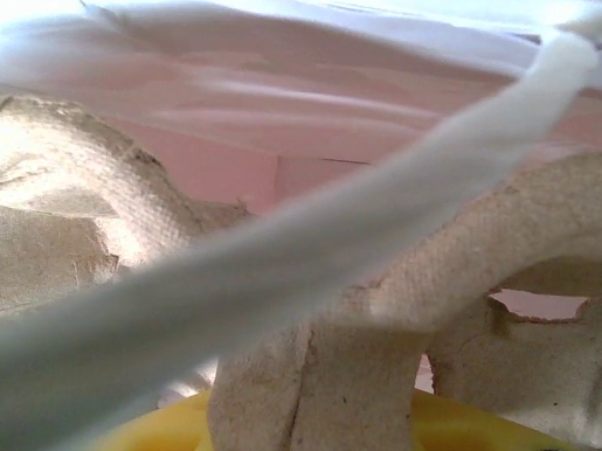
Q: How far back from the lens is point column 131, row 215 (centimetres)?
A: I'd say 6.6 cm.
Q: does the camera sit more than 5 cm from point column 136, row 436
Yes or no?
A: Yes
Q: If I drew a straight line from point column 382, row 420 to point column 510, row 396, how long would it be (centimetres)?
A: Close to 4.9 cm.
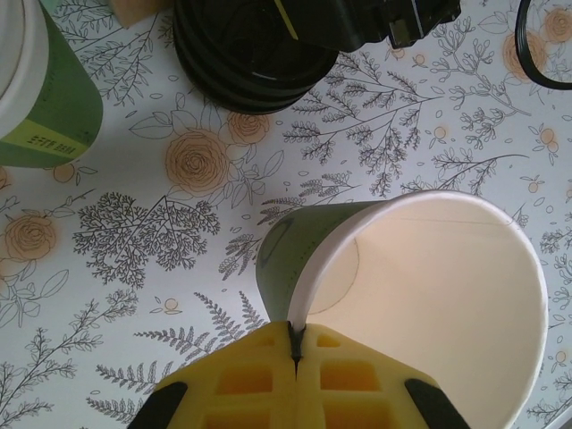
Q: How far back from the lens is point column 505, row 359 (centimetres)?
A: I'd say 11.8 cm.
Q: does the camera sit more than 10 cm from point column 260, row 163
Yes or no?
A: Yes
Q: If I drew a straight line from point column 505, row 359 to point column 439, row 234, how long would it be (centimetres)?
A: Close to 4.8 cm.
